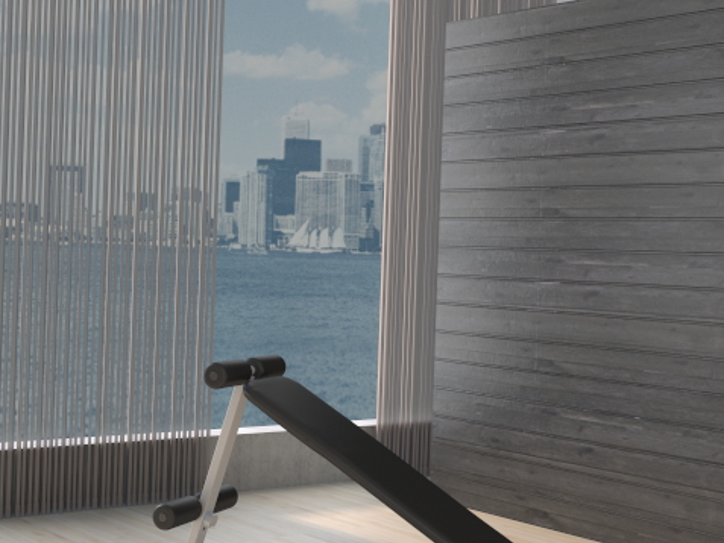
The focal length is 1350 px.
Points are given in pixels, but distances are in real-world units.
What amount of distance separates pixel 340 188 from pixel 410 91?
94.7 ft

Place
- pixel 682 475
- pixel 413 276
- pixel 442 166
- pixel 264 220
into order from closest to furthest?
pixel 682 475 < pixel 442 166 < pixel 413 276 < pixel 264 220

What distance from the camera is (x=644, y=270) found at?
5.09m

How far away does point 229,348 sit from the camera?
115 feet

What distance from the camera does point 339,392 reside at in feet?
116

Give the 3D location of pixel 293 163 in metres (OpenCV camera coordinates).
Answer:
(-1.78, -2.84, 35.18)

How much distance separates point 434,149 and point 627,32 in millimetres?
1620

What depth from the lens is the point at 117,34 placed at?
18.2 feet

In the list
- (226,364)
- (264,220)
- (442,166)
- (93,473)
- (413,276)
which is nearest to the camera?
(226,364)

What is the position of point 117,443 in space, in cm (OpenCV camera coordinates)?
(-102, 72, 562)

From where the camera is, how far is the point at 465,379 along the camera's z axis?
19.3 ft

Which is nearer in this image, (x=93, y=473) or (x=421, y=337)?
(x=93, y=473)

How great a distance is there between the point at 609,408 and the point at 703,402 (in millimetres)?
454

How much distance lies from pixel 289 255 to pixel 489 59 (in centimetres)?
2950

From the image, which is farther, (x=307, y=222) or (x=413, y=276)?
(x=307, y=222)

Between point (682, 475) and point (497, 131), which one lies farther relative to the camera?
point (497, 131)

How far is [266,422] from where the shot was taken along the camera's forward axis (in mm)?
35223

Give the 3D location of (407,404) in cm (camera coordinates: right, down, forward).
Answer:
(22, 65, 657)

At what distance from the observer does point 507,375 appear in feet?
18.6

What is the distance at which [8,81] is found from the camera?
17.3 ft

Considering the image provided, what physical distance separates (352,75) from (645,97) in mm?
30574

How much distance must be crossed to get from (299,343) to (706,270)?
100ft

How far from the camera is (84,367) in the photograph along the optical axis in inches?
217
